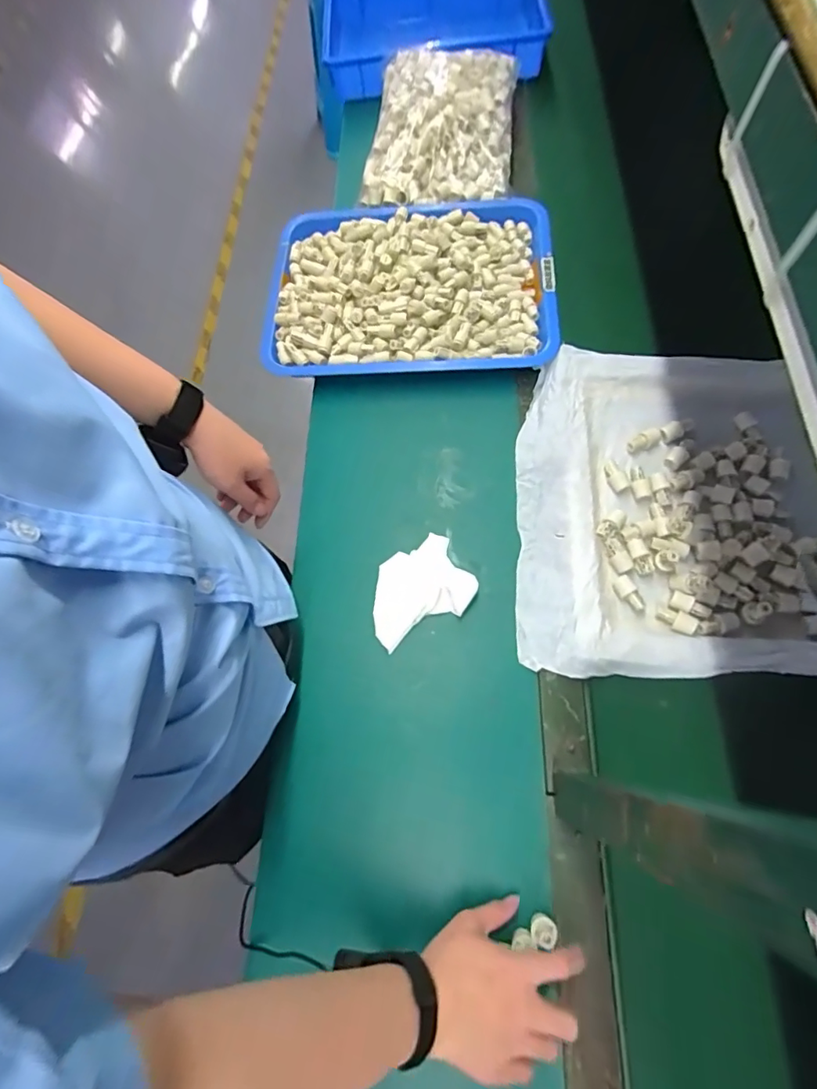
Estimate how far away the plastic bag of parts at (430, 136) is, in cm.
84.9
